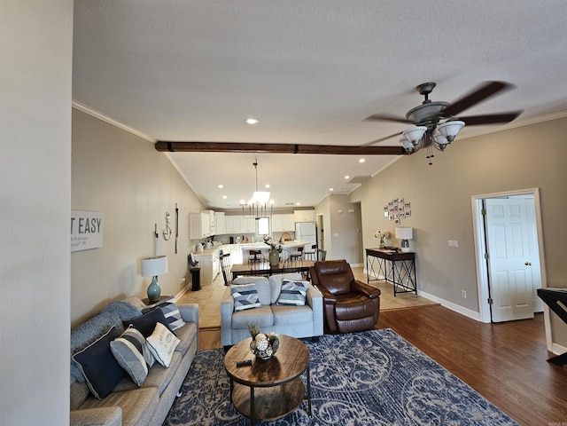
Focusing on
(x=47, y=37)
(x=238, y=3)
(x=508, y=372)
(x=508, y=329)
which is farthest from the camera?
(x=508, y=329)

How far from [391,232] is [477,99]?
3.94 m

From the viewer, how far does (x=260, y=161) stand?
5477 mm

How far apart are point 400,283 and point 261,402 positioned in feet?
15.4

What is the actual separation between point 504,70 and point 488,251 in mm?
2905

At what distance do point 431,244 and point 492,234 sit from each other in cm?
105

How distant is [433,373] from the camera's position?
254 centimetres

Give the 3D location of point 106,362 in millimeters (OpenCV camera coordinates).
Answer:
(-1338, 1130, 1824)

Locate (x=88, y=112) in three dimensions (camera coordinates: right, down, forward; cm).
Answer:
(-215, -111, 265)

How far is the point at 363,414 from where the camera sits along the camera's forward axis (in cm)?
205

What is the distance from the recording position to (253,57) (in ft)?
6.15

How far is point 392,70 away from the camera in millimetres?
2082

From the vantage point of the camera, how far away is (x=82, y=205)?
2.56 metres

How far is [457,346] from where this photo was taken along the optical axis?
3.10m

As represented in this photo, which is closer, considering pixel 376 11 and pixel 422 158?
pixel 376 11

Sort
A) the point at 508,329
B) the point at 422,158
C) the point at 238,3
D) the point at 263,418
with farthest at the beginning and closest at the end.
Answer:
the point at 422,158 > the point at 508,329 > the point at 263,418 > the point at 238,3

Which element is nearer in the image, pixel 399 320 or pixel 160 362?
pixel 160 362

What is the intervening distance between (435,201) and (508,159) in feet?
4.41

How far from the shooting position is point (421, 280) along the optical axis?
16.9 ft

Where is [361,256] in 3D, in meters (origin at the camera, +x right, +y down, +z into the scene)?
(2.80, 1.57, 8.61)

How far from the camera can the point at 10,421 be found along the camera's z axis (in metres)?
0.76

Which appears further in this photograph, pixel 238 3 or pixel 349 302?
pixel 349 302

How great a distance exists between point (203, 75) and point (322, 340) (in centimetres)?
343
